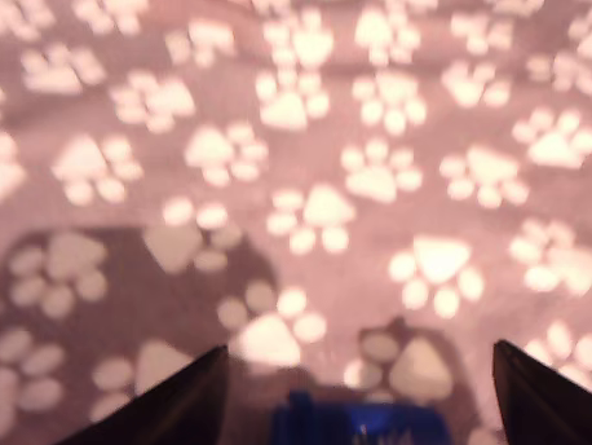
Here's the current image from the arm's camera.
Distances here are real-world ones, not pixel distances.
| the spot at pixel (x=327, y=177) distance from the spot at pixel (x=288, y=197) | 1.8 cm |
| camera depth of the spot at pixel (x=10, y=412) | 17.2 cm |
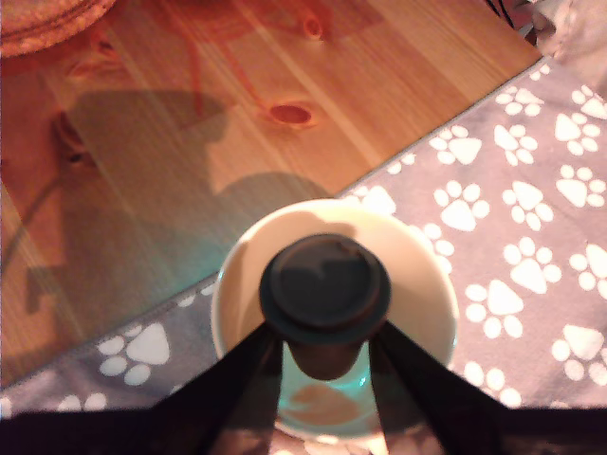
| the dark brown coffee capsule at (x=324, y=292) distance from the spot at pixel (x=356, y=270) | 1.1 cm |
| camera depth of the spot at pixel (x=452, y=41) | 32.4 cm |
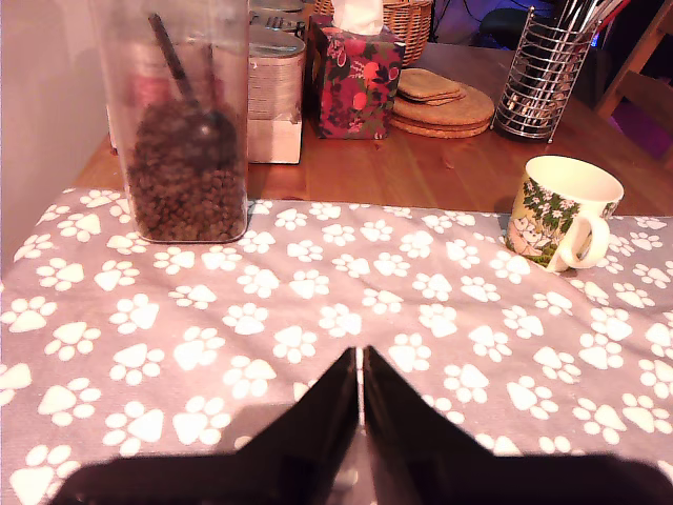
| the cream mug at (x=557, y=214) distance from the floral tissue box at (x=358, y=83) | 29.3 cm |
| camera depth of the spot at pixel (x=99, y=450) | 26.0 cm |
